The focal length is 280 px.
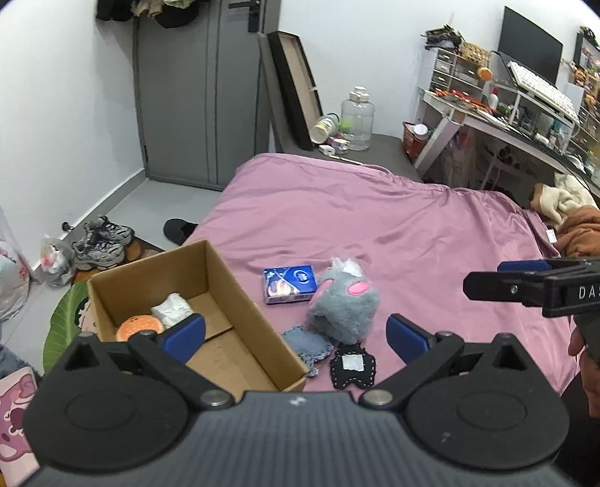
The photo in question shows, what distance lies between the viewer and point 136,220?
1220mm

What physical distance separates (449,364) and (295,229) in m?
0.440

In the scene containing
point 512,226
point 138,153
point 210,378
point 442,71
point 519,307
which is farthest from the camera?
point 138,153

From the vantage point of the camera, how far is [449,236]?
0.530m

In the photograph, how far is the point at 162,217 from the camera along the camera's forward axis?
1253mm

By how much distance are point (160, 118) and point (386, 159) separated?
1176 mm

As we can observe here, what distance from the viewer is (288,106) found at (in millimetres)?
803

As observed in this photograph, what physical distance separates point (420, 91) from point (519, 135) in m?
0.469

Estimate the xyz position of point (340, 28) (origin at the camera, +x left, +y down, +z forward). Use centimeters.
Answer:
(-17.4, -89.5, 85.6)

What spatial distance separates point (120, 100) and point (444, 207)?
1517 mm

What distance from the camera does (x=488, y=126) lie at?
58.6 cm

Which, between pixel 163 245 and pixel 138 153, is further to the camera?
pixel 138 153

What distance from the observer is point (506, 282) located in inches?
5.41

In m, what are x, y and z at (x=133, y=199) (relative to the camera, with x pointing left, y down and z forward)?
(0.907, -0.279, 1.343)

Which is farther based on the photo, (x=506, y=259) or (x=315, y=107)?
(x=315, y=107)

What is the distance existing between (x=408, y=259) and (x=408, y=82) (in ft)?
2.923

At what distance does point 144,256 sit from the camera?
104.8 cm

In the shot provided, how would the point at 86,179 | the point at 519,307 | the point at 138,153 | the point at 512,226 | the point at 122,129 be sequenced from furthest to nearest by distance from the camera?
the point at 138,153, the point at 122,129, the point at 86,179, the point at 512,226, the point at 519,307

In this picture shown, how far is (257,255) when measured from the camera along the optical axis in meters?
0.437

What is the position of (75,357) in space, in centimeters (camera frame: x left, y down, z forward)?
(7.3, 3.6, 6.6)

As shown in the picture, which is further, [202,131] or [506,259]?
[202,131]

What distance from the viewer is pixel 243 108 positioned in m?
1.162

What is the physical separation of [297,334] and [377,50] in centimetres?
111.2
